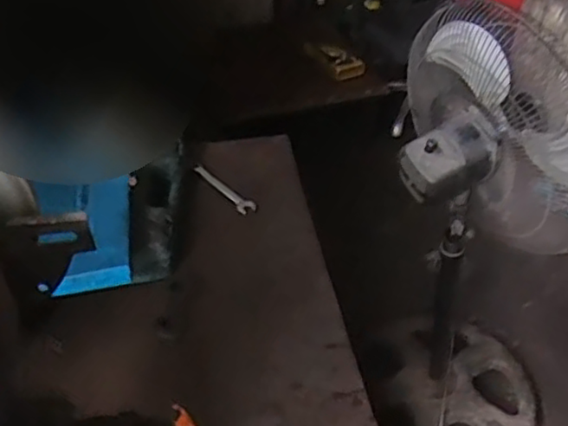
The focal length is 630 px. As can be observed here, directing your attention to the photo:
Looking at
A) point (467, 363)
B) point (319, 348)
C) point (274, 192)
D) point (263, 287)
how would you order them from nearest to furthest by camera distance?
point (319, 348) < point (263, 287) < point (274, 192) < point (467, 363)

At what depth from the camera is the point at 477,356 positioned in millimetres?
1612

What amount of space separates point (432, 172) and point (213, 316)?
17.38 inches

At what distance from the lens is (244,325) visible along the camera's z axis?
783mm

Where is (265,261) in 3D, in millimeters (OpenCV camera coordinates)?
(-24, 65, 872)

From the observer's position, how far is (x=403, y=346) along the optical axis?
5.698 ft

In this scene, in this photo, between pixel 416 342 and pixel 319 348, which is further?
pixel 416 342

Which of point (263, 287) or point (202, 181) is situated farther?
point (202, 181)

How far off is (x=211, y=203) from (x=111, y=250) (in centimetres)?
24.0

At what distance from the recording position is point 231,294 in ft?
2.724

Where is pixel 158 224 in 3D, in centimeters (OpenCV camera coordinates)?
(-16.0, 1.4, 84.6)

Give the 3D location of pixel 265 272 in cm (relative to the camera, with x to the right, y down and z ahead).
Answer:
(-2.3, 7.9, 85.7)

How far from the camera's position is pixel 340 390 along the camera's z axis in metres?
0.708

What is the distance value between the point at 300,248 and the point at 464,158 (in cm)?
34.6

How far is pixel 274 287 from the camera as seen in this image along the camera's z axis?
83.2 cm

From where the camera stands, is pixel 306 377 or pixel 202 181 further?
pixel 202 181

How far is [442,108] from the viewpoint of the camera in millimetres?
1136

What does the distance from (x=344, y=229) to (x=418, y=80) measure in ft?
4.880

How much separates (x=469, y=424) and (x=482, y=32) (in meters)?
0.931

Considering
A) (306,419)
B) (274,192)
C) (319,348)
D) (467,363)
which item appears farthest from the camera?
(467,363)

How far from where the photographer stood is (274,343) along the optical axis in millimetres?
759

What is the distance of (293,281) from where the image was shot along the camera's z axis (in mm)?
834

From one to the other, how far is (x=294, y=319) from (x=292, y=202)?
0.219 meters
